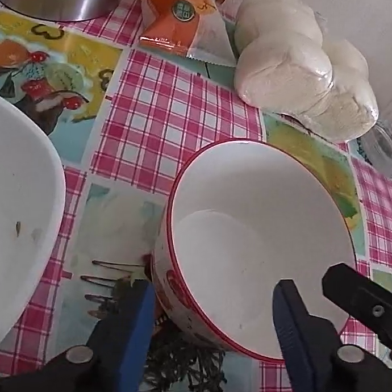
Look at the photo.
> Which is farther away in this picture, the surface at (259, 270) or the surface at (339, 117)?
the surface at (339, 117)
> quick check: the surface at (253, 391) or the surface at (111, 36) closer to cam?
the surface at (253, 391)
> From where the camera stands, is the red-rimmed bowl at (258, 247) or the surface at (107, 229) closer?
the surface at (107, 229)
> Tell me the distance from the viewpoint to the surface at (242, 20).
294 mm
